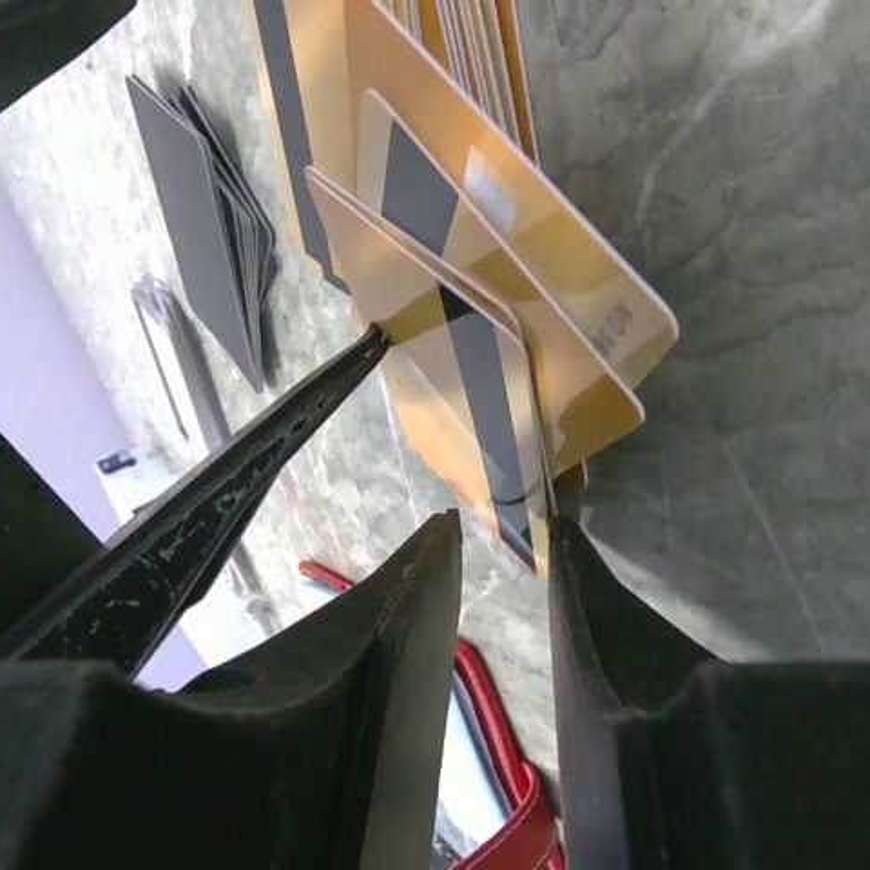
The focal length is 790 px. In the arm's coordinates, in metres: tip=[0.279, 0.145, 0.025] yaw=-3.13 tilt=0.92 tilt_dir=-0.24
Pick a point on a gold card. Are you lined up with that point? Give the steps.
Gold card: pixel (455, 367)
Spot straight below the gripper: (513, 522)
Offset right in the image ≈ -0.009 m
Offset up in the image ≈ 0.034 m
Image right, in the arm's axes = (cos(yaw), sin(yaw)) = (cos(-3.13), sin(-3.13)) = (-1.000, -0.012)
Image up, in the arm's axes = (-sin(yaw), cos(yaw)) = (0.012, -1.000)
Move = offset right * image right + offset up * image up = -0.009 * (-1.000, -0.012) + 0.034 * (0.012, -1.000) = (0.009, -0.034) m
New position = tip + move = (0.279, 0.145) + (0.009, -0.034) = (0.288, 0.111) m
Length of the move = sqrt(0.009^2 + (-0.034)^2) = 0.035 m
Lined up (within 0.02 m)? 0.035 >= 0.02, so no
